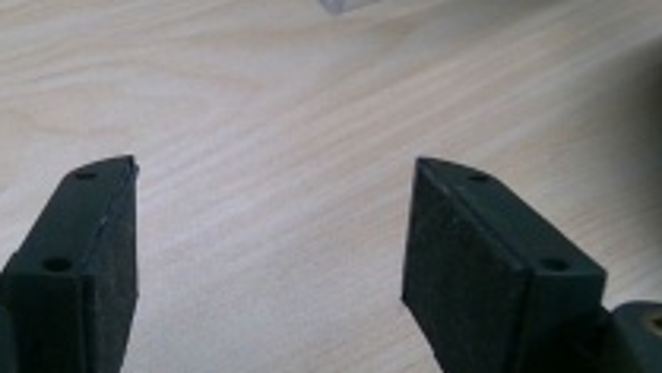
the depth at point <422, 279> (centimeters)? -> It's 11.0 centimeters away.
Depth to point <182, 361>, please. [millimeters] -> Roughly 141 millimeters from the viewpoint.
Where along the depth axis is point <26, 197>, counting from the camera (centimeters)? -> Roughly 15.4 centimeters from the viewpoint.
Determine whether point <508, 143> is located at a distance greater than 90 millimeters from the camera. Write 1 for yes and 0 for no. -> 1
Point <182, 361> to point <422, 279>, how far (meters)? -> The distance is about 0.059 meters.
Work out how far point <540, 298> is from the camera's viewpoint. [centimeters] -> About 8.0 centimeters.
